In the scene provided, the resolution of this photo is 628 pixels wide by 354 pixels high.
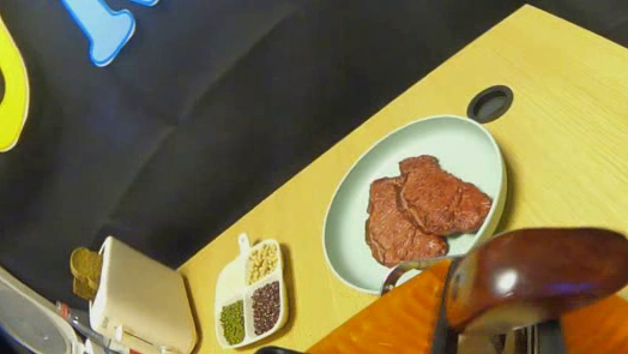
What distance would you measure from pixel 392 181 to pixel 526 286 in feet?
1.050

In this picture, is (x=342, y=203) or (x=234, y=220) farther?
(x=234, y=220)

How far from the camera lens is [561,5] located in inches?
18.55

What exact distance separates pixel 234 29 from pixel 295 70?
4.90 inches

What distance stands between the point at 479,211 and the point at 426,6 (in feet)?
1.341

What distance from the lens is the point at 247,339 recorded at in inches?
16.87

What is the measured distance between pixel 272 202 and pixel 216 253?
165 millimetres

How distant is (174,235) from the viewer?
78.8cm

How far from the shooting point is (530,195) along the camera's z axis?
0.276m

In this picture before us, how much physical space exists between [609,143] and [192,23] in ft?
1.917

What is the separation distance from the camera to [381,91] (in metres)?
0.610

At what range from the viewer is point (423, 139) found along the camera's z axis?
0.399m

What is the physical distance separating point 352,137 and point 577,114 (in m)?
0.324

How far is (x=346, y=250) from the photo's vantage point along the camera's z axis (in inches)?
15.19

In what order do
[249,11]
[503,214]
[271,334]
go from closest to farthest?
1. [503,214]
2. [271,334]
3. [249,11]

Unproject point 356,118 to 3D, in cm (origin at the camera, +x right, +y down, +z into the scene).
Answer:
(7.2, -11.2, 64.0)

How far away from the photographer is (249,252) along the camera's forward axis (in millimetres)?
537

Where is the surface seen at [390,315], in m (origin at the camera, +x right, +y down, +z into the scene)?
(0.020, 0.050, 0.116)

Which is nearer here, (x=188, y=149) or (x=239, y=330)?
(x=239, y=330)

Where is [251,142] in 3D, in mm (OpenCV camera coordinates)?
(-112, -62, 667)

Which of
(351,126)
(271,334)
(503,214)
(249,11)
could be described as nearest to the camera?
(503,214)

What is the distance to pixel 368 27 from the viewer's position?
1.788 feet

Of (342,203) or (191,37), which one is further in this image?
(191,37)
